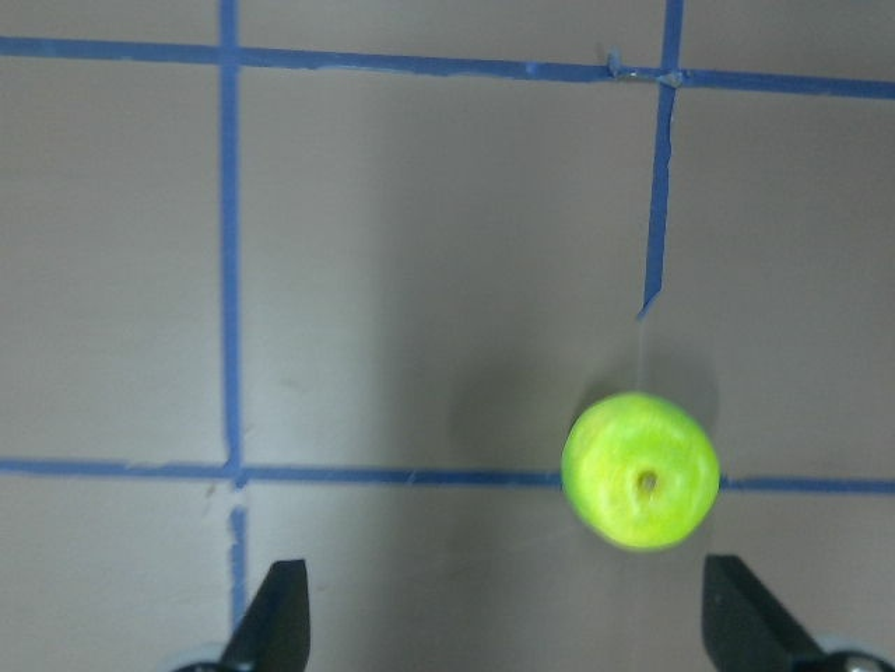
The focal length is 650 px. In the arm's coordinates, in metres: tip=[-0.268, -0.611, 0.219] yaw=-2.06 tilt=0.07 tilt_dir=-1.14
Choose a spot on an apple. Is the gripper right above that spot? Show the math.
Apple: pixel (641, 475)
Going straight down, the gripper lands at: (459, 414)
Gap right in the image ~ 0.088 m
Gap up in the image ~ -0.022 m
Image right, in the arm's axes = (cos(yaw), sin(yaw)) = (cos(-2.06), sin(-2.06)) = (-0.470, -0.883)
Image up, in the arm's axes = (-sin(yaw), cos(yaw)) = (0.883, -0.470)
Move = gap right * image right + gap up * image up = 0.088 * (-0.470, -0.883) + (-0.022) * (0.883, -0.470) = (-0.061, -0.067) m
New position = tip + move = (-0.268, -0.611) + (-0.061, -0.067) = (-0.329, -0.678) m
Length of the move = sqrt((-0.061)**2 + (-0.067)**2) = 0.091 m
Lined up (within 0.02 m)? 0.091 >= 0.02, so no
